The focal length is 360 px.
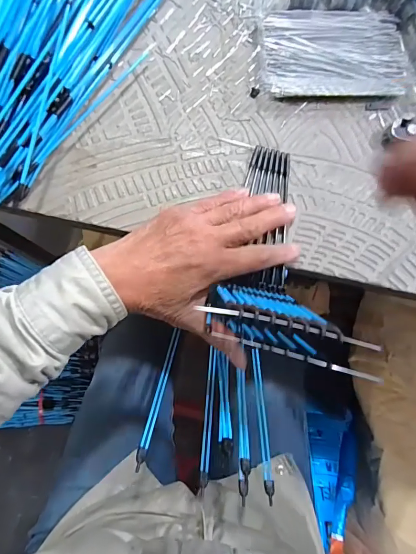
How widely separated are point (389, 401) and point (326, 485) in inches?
10.04

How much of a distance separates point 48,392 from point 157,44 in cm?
81.0

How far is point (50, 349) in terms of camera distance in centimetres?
23.7

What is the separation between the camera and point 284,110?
0.330m

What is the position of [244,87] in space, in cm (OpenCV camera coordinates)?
(3.2, -16.9, 33.0)

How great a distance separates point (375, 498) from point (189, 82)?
902mm

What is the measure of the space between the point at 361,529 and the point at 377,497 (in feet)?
0.329

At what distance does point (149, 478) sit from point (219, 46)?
1.563 ft

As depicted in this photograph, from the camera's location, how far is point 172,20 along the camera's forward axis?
1.098 feet

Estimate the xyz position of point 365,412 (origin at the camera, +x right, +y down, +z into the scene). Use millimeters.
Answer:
(366, 316, 864)

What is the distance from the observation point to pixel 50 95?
0.287 metres

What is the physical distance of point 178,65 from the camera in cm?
32.7

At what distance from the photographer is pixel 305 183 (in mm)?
320

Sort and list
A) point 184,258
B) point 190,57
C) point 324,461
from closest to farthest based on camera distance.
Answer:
point 184,258
point 190,57
point 324,461

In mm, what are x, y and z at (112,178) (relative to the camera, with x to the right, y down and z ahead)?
(-80, -83, 305)

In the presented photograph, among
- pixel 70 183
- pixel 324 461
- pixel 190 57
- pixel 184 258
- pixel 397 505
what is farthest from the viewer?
pixel 397 505

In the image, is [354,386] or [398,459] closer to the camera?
[398,459]

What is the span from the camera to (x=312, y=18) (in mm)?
339

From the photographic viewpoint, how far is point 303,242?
0.310 m

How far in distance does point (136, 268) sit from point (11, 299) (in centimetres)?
8.7

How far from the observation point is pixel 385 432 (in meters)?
0.817

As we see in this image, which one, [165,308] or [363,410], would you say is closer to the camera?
[165,308]
